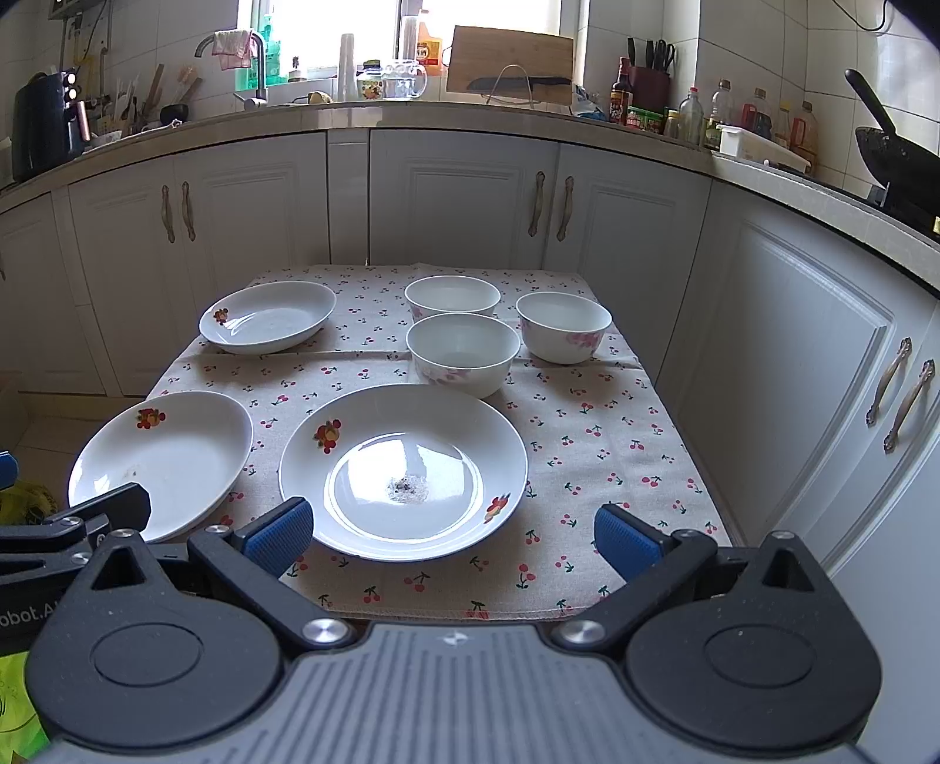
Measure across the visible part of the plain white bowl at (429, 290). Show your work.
True size ≈ 11.4 cm
Opposite edges: (406, 300), (500, 292)
Size in the image = √((500 - 406)² + (300 - 292)²) = 94 px
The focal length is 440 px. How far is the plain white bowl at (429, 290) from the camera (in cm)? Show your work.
Depth = focal length × true size / size in the image = 440 × 11.4 / 94 = 53.4 cm
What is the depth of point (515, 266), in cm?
93.2
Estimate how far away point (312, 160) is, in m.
0.763
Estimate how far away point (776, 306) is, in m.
0.631
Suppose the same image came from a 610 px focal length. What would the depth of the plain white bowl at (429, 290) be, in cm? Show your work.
Depth = focal length × true size / size in the image = 610 × 11.4 / 94 = 74.0 cm
